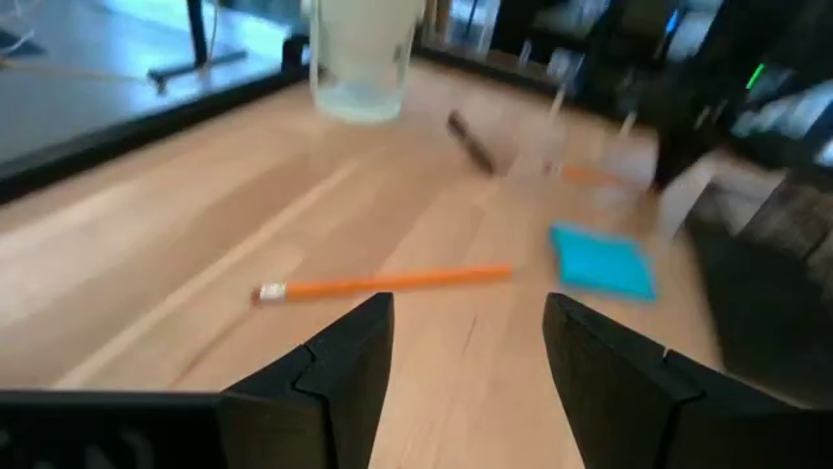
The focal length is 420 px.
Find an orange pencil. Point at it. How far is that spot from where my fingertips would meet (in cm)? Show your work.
Where the fingertips would meet: pixel (459, 312), depth ≈ 11.0 cm
Orange pencil: pixel (273, 292), depth ≈ 26.0 cm
Forward = object depth − fingertip depth = 26.0 − 11.0 = 15.0 cm
Right of the fingertips ≈ -10.1 cm
Down from the fingertips ≈ 1.4 cm
Distance = √(forward² + right² + down²) = √(15.0² + (-10.1)² + 1.4²) = 18.1 cm
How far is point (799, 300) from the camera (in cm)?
35.0
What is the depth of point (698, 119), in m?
0.378
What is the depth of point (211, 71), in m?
2.640
